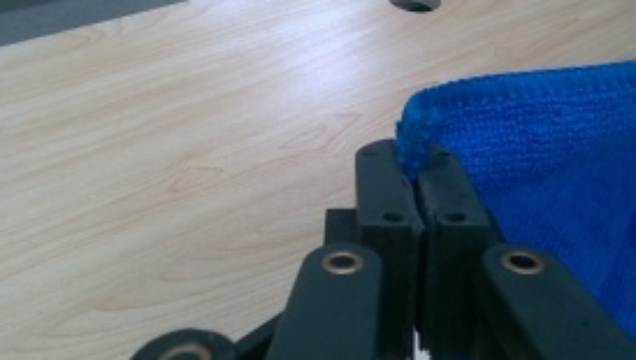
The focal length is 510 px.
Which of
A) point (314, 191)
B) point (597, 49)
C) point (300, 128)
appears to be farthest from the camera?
point (597, 49)

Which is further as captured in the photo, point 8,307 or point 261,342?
point 8,307

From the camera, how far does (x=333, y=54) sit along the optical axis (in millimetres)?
380

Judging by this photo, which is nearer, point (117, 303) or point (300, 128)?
point (117, 303)

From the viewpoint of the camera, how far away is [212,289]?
25.2 centimetres

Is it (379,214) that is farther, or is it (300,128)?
(300,128)

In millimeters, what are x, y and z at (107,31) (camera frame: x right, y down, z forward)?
(-160, -114, 389)

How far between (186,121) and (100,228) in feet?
0.288

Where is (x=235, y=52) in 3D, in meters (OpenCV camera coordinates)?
(-0.061, -0.096, 0.378)

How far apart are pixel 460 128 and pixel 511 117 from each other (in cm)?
1.1

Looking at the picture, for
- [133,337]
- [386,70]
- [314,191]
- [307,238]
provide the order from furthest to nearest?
[386,70] → [314,191] → [307,238] → [133,337]

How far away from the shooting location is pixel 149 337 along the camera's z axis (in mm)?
236

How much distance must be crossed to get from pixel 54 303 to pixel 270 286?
0.327 feet

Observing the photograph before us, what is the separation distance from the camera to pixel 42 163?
30.1 cm

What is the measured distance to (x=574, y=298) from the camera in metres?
0.061

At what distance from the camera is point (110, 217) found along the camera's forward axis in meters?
0.277

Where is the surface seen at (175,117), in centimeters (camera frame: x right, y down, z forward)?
(-9.1, -4.1, 33.0)

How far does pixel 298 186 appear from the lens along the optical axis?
29.6cm

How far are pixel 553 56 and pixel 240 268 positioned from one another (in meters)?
0.302

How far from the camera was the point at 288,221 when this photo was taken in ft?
0.916

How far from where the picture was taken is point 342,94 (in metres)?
0.351

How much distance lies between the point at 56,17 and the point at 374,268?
158.4 cm

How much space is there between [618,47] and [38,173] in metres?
0.442
